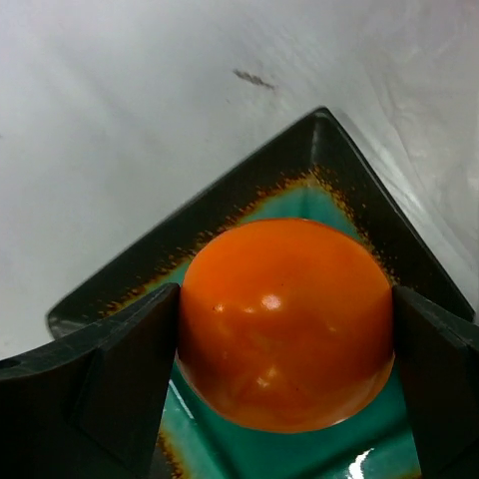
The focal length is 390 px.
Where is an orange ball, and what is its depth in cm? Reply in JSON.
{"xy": [284, 346], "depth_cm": 11.3}
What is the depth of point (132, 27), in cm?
23.7
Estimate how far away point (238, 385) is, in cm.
11.5
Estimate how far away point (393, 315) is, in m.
0.135
